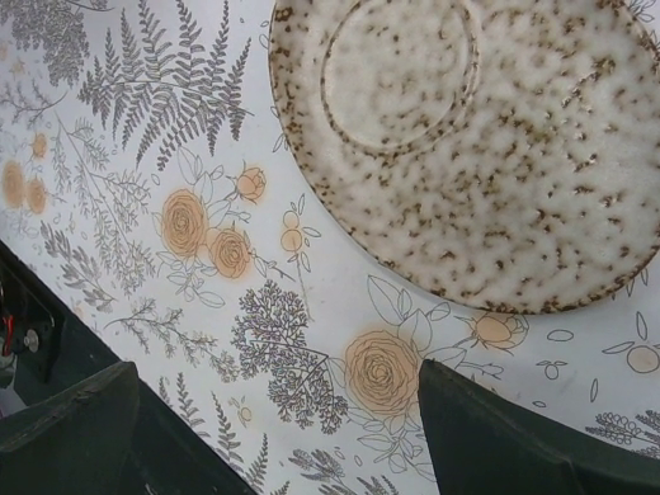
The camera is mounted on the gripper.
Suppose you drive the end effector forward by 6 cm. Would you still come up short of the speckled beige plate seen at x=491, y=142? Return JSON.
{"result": true}
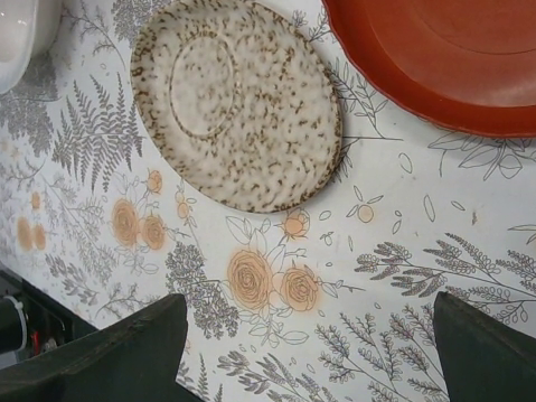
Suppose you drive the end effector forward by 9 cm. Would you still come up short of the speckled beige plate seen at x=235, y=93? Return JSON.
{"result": true}
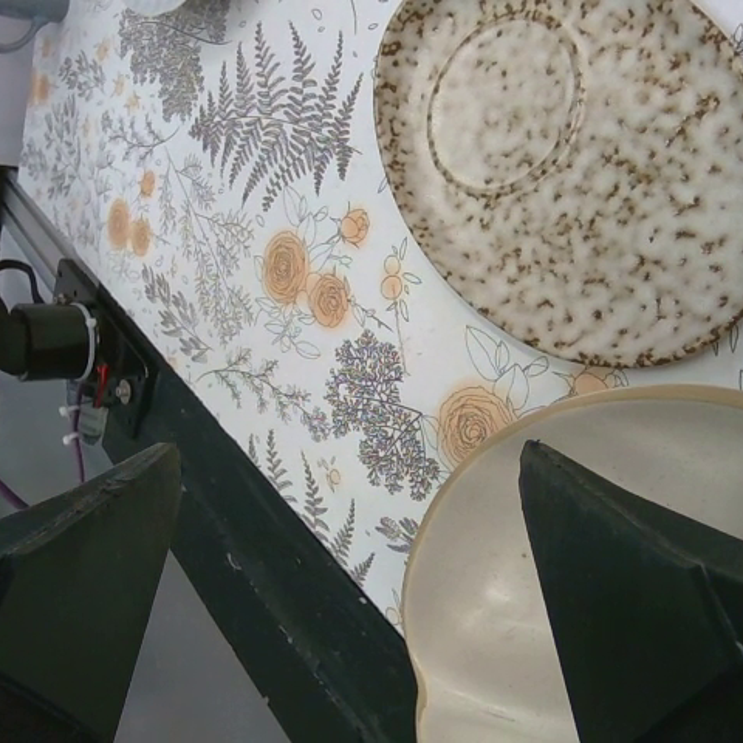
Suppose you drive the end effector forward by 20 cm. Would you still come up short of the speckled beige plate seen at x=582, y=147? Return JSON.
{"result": false}
